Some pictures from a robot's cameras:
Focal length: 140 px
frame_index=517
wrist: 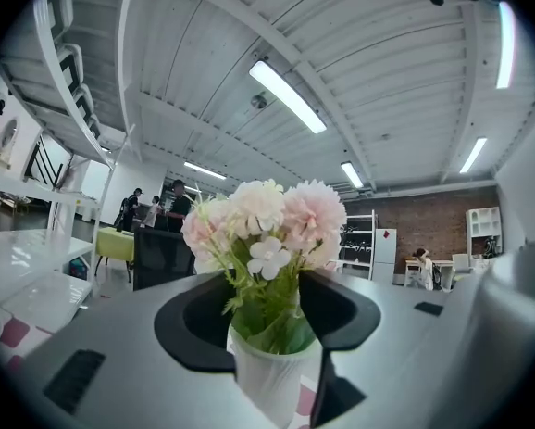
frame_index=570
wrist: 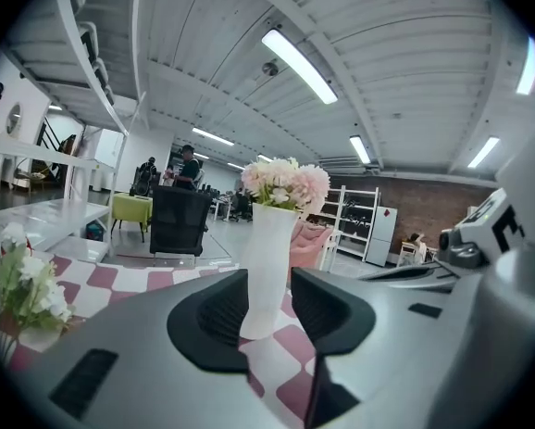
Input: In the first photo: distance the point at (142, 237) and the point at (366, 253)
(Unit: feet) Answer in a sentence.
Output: It comes to 14.7 ft.
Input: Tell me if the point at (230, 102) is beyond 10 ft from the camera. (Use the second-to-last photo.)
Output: No
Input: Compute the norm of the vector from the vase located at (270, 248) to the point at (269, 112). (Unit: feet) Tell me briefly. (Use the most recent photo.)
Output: Approximately 10.5 ft.
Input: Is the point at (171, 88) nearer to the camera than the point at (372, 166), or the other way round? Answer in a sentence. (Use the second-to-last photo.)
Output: The point at (171, 88) is nearer the lens.
